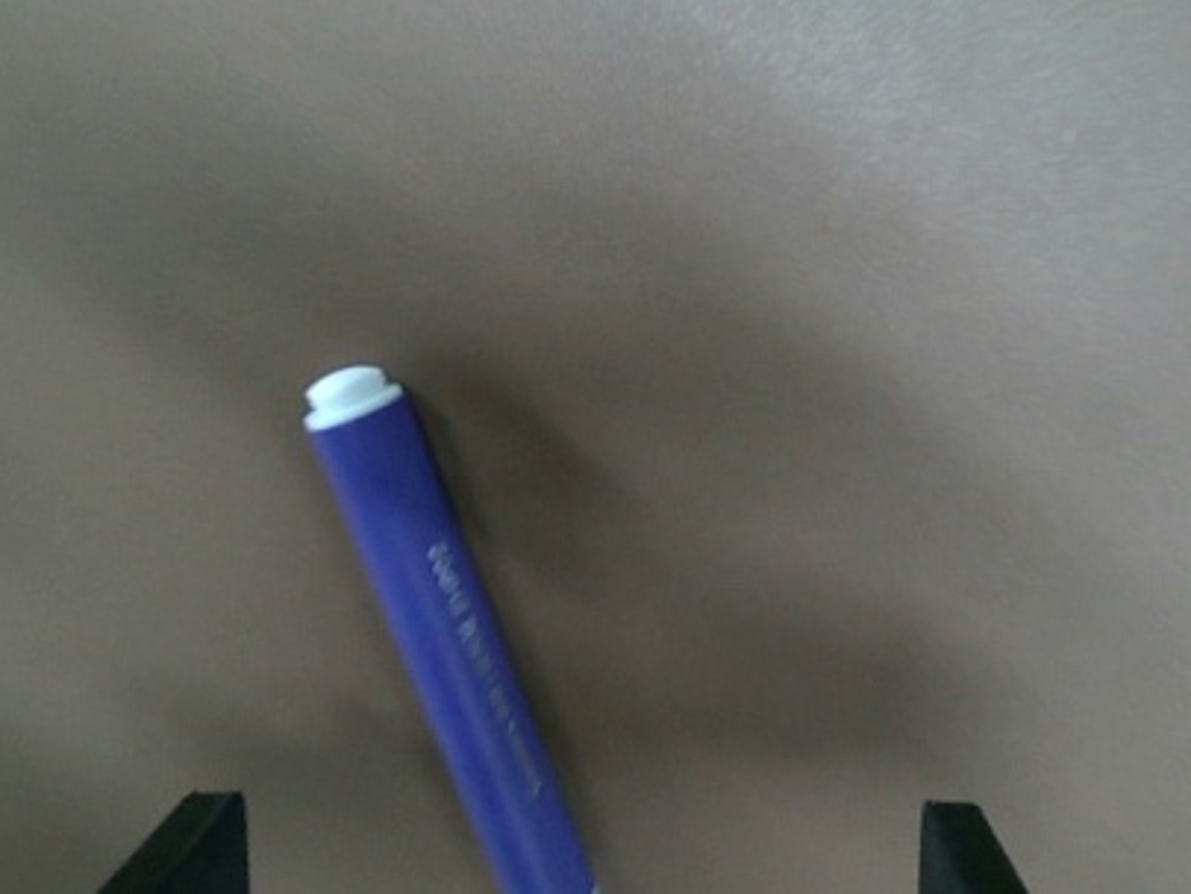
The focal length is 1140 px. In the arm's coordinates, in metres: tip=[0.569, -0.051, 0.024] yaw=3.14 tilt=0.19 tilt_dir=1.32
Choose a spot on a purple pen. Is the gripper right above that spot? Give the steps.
Purple pen: pixel (366, 433)
Spot straight below the gripper: (605, 718)
Offset right in the image ≈ -0.034 m
Offset up in the image ≈ 0.053 m
Image right, in the arm's axes = (cos(yaw), sin(yaw)) = (cos(3.14), sin(3.14)) = (-1.000, 0.002)
Image up, in the arm's axes = (-sin(yaw), cos(yaw)) = (-0.002, -1.000)
Move = offset right · image right + offset up · image up = -0.034 · (-1.000, 0.002) + 0.053 · (-0.002, -1.000) = (0.034, -0.053) m
Target = tip + move = (0.569, -0.051) + (0.034, -0.053) = (0.603, -0.104) m
Length of the move = √(0.034² + (-0.053)²) = 0.063 m
Lined up (within 0.02 m)? 0.063 ≥ 0.02, so no
